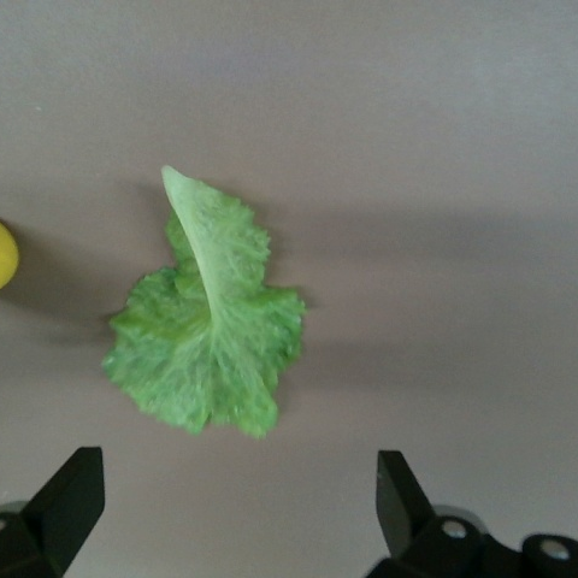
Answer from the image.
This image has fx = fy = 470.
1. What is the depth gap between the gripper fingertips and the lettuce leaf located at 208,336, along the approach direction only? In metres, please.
0.107 metres
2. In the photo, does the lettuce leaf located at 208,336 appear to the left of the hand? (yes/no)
yes
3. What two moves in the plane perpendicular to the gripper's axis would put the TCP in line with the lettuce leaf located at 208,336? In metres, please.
left by 0.026 metres; up by 0.021 metres
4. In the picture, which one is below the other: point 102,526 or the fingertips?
point 102,526
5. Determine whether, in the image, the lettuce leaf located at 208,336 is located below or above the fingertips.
above
